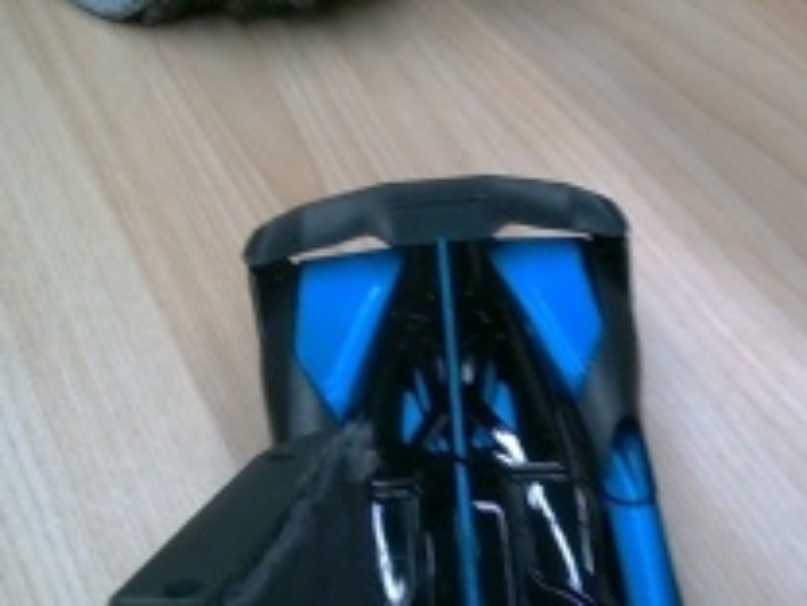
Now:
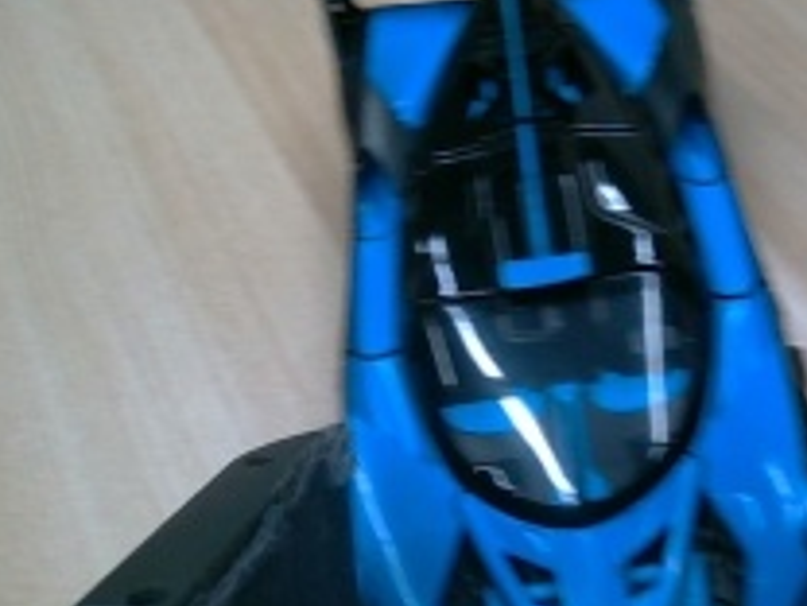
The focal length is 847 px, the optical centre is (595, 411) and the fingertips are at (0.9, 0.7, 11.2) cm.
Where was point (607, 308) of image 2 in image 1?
out of view
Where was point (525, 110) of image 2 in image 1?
[460, 446]
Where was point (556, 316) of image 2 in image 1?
out of view
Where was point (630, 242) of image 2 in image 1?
out of view
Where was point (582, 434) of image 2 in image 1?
out of view
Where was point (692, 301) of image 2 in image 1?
out of view
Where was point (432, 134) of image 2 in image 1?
[361, 417]
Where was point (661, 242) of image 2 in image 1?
out of view
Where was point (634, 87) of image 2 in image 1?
[568, 387]
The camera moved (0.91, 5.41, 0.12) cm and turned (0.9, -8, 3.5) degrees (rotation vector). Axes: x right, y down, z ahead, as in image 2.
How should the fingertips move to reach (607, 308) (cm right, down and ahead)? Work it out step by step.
Match in image 1: out of view, so can't triangulate
Estimated depth: about 12.2 cm
Right of the camera = (x - centre x) * depth / focal length = (607 - 595) * 12.2 / 847 = 0.2 cm
Down from the camera = (y - centre y) * depth / focal length = (308 - 411) * 12.2 / 847 = -1.5 cm
Offset = (right, down, depth) - fingertips = (0.2, -1.5, 12.2) - (0.9, 0.7, 11.2) = (-0.7, -2.2, 1.0) cm
Would the fingertips close on that exact spot? no
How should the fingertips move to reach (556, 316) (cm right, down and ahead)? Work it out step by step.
Match in image 1: out of view, so can't triangulate
Estimated depth: about 12.2 cm
Right of the camera = (x - centre x) * depth / focal length = (556 - 595) * 12.2 / 847 = -0.6 cm
Down from the camera = (y - centre y) * depth / focal length = (316 - 411) * 12.2 / 847 = -1.4 cm
Offset = (right, down, depth) - fingertips = (-0.6, -1.4, 12.2) - (0.9, 0.7, 11.2) = (-1.5, -2.1, 1.0) cm
Would the fingertips close on that exact spot? no
